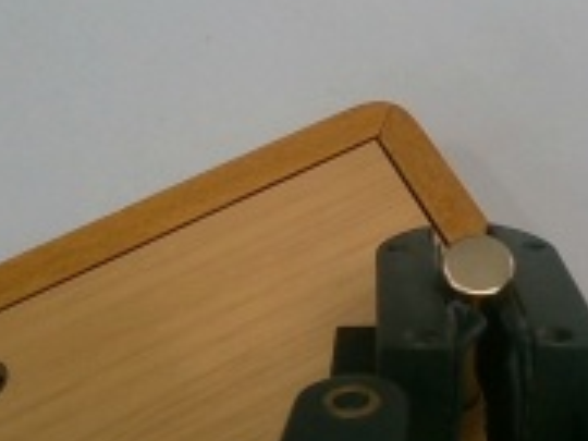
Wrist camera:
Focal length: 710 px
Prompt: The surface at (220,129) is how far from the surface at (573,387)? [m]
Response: About 0.117 meters

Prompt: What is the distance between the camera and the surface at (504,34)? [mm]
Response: About 174 millimeters

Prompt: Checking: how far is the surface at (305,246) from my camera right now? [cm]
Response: About 11.8 centimeters

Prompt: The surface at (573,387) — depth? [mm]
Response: About 72 millimeters

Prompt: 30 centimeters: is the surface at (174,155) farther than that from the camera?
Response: Nope

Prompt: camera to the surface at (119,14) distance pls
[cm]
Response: About 19.6 centimeters

